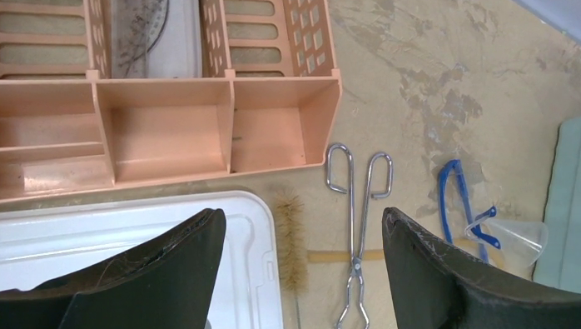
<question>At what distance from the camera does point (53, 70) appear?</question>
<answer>0.287 metres.</answer>
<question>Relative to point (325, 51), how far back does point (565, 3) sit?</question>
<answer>0.203 metres.</answer>
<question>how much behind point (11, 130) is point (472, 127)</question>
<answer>0.154 metres.</answer>
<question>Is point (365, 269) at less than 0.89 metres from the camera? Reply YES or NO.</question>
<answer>YES.</answer>
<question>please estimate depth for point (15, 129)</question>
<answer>0.269 metres.</answer>
